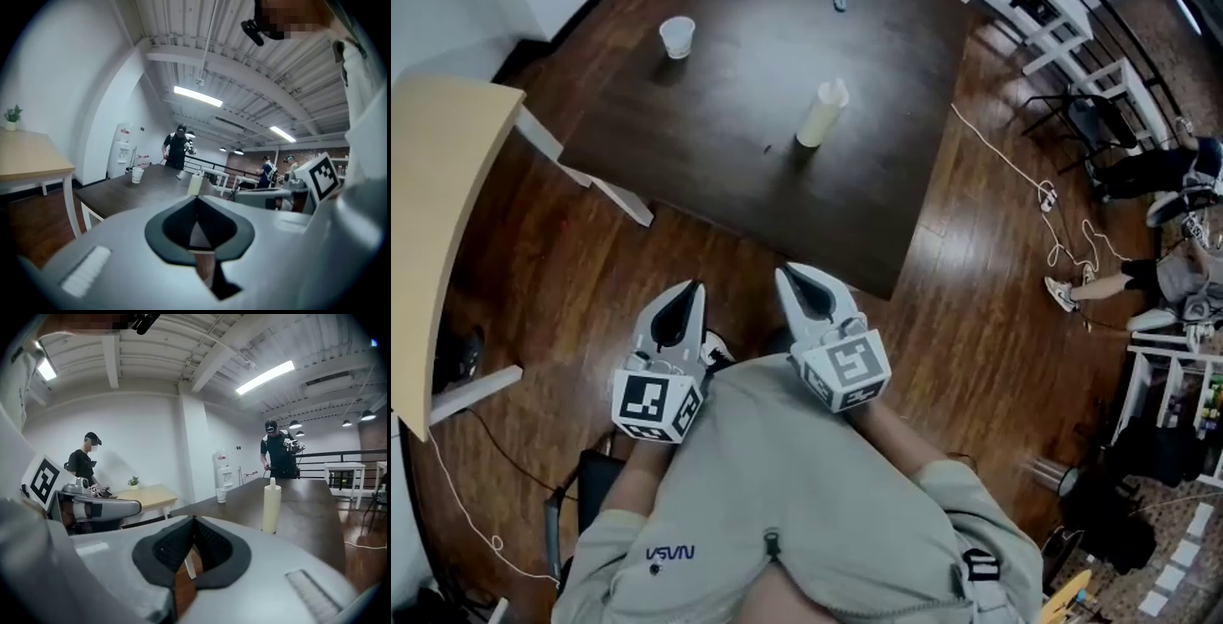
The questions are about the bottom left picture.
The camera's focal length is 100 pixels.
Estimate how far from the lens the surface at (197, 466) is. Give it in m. Approximately 1.72 m.
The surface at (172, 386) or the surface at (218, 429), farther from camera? The surface at (218, 429).
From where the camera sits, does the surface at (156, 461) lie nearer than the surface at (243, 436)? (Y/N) Y.
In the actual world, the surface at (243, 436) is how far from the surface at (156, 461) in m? Approximately 2.51 m.
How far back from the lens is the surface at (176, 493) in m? Approximately 1.78 m.
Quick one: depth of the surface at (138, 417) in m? Approximately 1.42 m.
